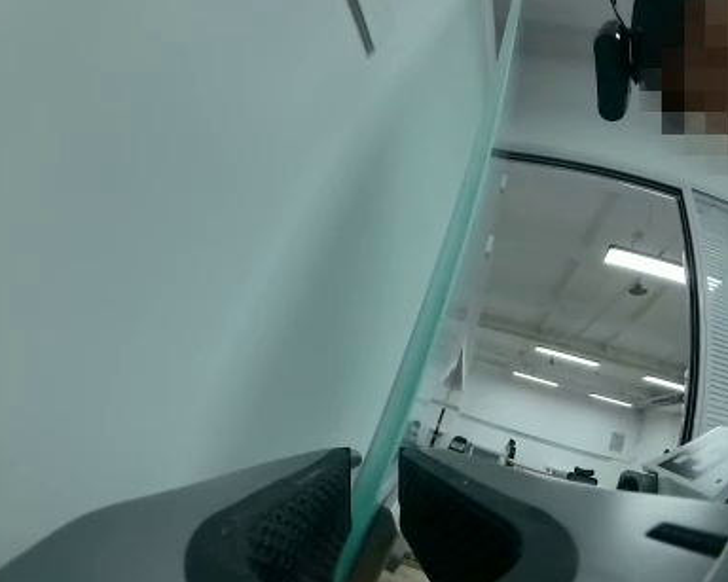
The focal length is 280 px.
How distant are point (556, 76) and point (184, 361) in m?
2.01

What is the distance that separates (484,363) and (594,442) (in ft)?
10.97

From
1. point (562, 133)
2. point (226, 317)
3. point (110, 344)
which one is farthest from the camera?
point (562, 133)

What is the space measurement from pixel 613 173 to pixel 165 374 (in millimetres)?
1570

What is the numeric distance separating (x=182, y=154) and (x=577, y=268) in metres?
4.46

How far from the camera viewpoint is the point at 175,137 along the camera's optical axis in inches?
4.77

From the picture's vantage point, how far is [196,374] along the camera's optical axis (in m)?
0.16

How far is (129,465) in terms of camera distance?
0.386 ft

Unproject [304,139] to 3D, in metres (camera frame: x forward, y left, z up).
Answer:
(0.196, 0.044, 0.111)

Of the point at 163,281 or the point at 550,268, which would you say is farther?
the point at 550,268

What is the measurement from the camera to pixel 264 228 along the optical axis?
18.5 centimetres

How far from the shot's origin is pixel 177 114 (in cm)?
11.8

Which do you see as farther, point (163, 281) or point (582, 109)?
point (582, 109)

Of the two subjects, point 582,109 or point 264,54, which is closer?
point 264,54

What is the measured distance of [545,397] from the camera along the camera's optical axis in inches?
233.65

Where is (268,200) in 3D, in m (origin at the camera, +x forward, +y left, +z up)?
(0.183, 0.063, 0.061)

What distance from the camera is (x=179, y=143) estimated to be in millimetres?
124

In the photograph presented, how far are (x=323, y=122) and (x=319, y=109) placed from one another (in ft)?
0.04

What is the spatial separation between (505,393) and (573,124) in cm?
665.9

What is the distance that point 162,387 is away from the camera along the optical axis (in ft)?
0.45

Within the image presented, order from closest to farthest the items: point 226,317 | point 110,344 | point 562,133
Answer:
point 110,344 → point 226,317 → point 562,133

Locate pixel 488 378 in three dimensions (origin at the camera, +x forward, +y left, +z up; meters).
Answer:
(6.554, -3.092, -2.153)

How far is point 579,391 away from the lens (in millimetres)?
5636
